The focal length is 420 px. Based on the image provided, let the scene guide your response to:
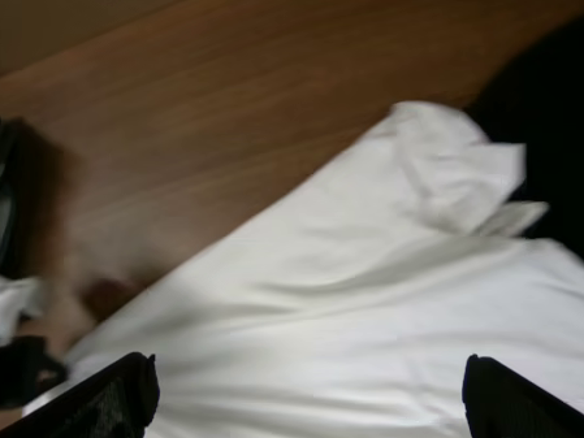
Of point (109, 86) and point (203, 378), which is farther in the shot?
point (109, 86)

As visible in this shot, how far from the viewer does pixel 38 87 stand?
1.919ft

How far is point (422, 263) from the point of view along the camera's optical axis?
41.3 centimetres

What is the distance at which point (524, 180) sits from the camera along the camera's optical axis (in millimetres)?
396

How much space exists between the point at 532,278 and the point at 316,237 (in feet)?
0.694

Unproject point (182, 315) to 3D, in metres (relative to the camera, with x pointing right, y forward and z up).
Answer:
(-0.121, 0.476, -0.107)

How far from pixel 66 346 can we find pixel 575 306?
0.549 m

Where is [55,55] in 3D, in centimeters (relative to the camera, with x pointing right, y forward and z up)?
(-32.2, 58.5, 22.3)

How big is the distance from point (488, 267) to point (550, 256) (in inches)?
2.21

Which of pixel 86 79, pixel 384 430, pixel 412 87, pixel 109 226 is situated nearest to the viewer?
pixel 384 430

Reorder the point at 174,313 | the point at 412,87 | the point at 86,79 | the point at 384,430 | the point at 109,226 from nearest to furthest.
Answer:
the point at 384,430 < the point at 412,87 < the point at 174,313 < the point at 109,226 < the point at 86,79

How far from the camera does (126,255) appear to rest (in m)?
0.507

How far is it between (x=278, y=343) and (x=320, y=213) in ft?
0.469

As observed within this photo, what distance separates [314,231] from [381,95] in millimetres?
164

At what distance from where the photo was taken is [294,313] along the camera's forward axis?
0.441m

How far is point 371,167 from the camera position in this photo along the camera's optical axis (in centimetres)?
44.2

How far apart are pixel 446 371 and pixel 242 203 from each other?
0.891ft

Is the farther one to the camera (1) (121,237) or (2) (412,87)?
(1) (121,237)

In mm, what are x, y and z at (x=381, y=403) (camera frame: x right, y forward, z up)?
(88, 404, -179)

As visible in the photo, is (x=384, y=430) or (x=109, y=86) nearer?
(x=384, y=430)

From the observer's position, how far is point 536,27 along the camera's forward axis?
0.416 meters

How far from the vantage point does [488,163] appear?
40.7 cm

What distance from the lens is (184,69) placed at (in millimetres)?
524
